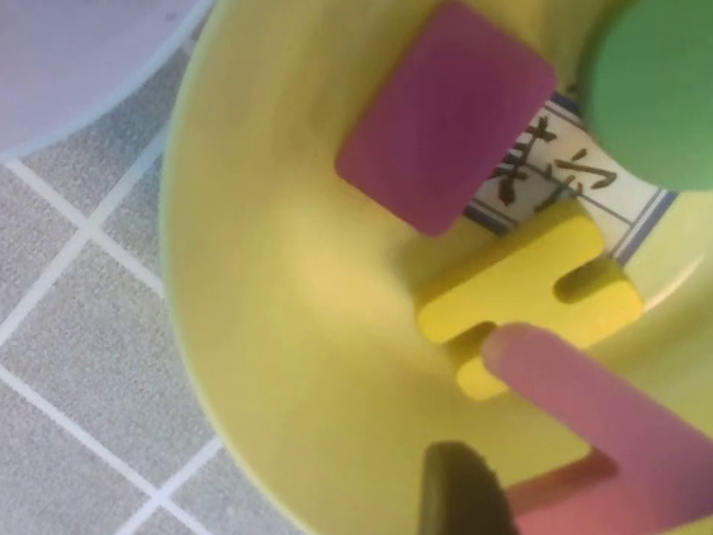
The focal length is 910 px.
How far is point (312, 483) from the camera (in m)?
0.148
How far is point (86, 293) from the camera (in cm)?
18.5
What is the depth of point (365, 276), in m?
0.171
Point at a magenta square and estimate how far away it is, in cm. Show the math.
Location: (446, 115)
Endpoints: (384, 207), (506, 33)
Size in pixels = sqrt((506 - 384)^2 + (207 - 33)^2) = 213 px
Physical size: about 3.3 cm
Distance = focal length * physical size / size in pixels = 910 * 3.3 / 213 = 14.1 cm
